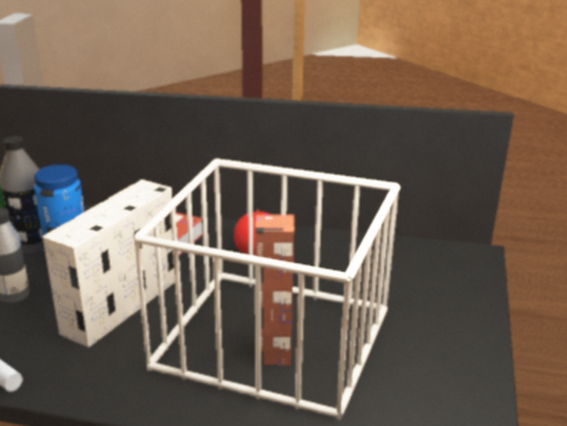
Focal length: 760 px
**What's the camera's distance to the box near column 107, row 262 in meters? Answer in JSON.**
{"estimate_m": 0.995}

**Say which is more distant from the camera: the spot at pixel column 270, row 275 or the spot at pixel column 7, row 265. Answer in JSON.**
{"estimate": "spot at pixel column 7, row 265"}

**Compute the depth of the bottle near column 6, row 258 in camera coordinates. [meters] Answer in JSON.**
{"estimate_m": 1.060}

**Checking: how far is the spot at pixel column 37, row 240 from my camera right now in meters? Answer in JSON.**
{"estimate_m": 1.222}

**does the spot at pixel column 99, row 222 exceed 2 metres in distance from the camera
Answer in JSON.**
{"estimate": false}

